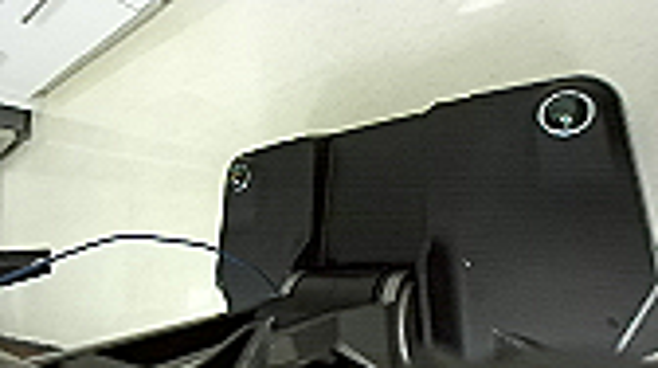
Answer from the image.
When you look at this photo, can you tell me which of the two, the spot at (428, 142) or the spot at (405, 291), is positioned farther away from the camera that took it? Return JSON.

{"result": "spot at (428, 142)"}

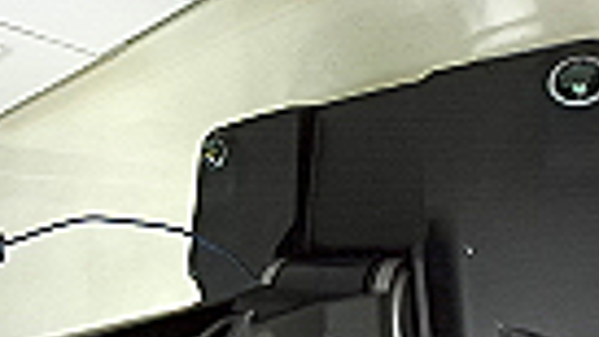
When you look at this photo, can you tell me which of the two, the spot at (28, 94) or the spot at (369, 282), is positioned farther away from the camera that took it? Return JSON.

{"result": "spot at (28, 94)"}

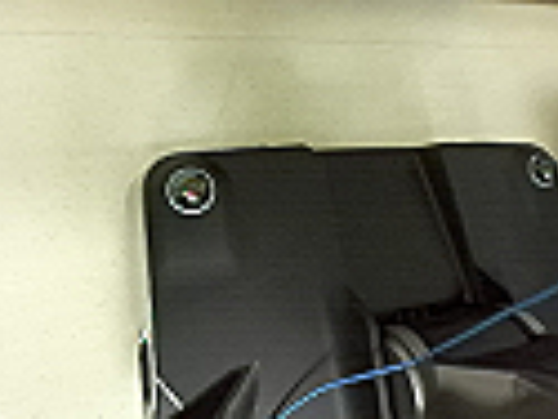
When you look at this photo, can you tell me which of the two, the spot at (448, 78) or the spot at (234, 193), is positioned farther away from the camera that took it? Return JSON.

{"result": "spot at (448, 78)"}

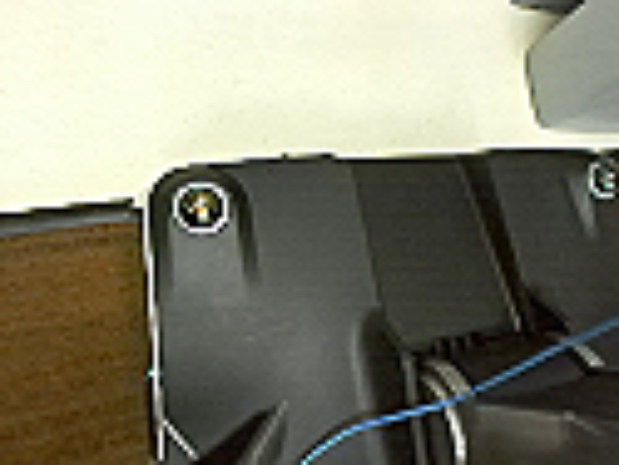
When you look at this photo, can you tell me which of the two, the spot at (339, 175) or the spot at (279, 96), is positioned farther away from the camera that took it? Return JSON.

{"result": "spot at (279, 96)"}

